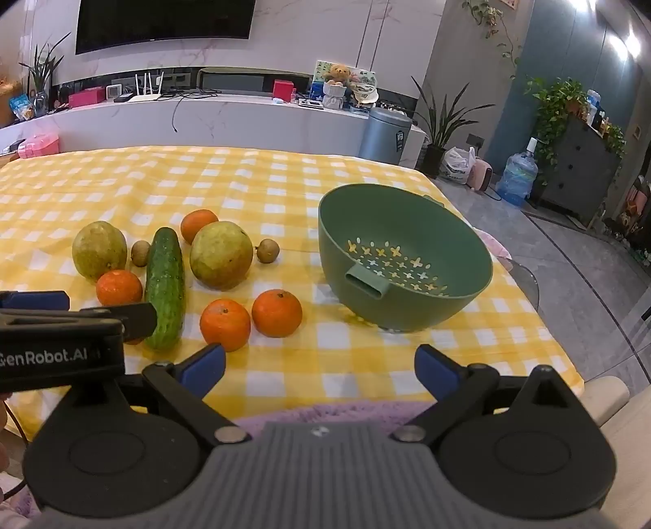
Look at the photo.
1. Distance, pixel x=356, y=103 to pixel x=574, y=204? Give it in cm.
233.0 cm
2. Camera distance of pixel x=216, y=290? Give it in cm.
29.1 cm
3. Check if pixel x=101, y=224 is closer to camera than pixel x=416, y=197.
yes
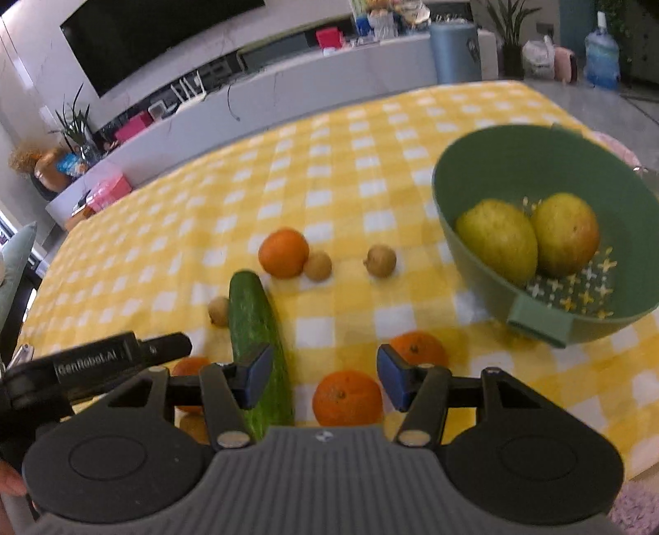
4. Distance, pixel x=468, y=246 to pixel x=147, y=83? Give it in cm.
211.2 cm
5. Camera distance of pixel x=172, y=88? Give it in cm.
147.3 cm
6. Check if pixel x=113, y=397 is closer to camera than pixel x=418, y=248.
yes
